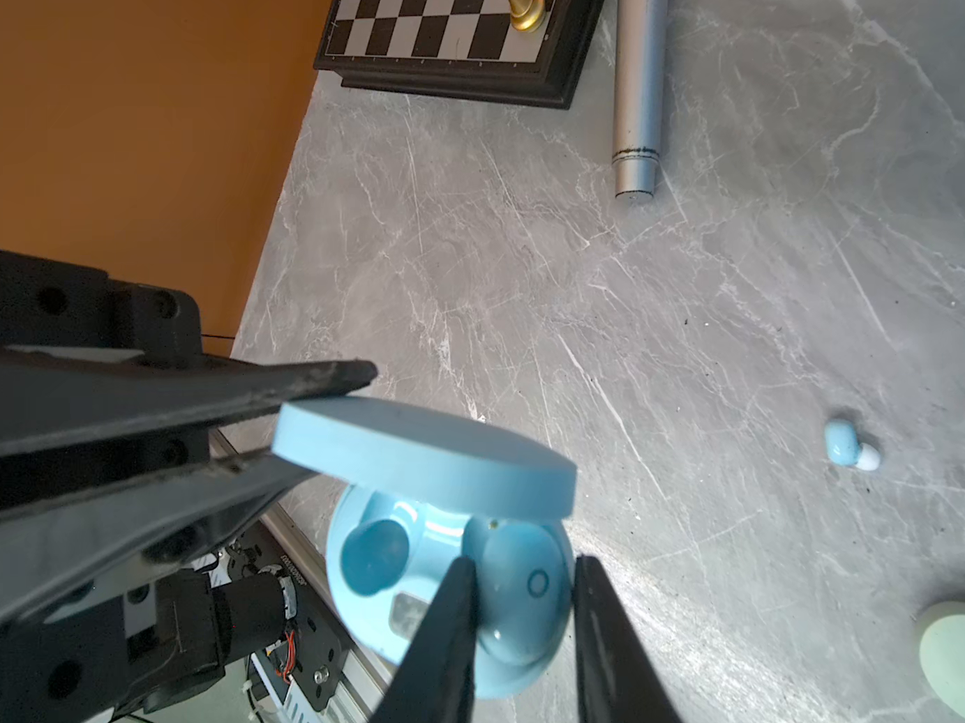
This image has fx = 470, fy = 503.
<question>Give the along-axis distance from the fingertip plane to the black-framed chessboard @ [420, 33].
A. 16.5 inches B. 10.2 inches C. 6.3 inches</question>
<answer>A</answer>
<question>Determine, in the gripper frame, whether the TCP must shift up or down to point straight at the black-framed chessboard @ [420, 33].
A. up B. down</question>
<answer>A</answer>
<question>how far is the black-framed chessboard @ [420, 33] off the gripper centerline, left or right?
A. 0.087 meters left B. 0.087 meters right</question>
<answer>A</answer>
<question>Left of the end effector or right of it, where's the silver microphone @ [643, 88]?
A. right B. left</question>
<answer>A</answer>
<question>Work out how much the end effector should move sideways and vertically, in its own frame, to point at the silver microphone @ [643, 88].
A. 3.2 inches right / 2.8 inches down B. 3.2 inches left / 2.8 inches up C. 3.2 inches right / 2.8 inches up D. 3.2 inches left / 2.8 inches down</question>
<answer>C</answer>
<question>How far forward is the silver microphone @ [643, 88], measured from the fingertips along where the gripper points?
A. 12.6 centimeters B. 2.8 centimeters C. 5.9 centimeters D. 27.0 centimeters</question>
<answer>D</answer>
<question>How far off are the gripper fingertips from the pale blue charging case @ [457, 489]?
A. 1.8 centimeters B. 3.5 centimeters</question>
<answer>B</answer>
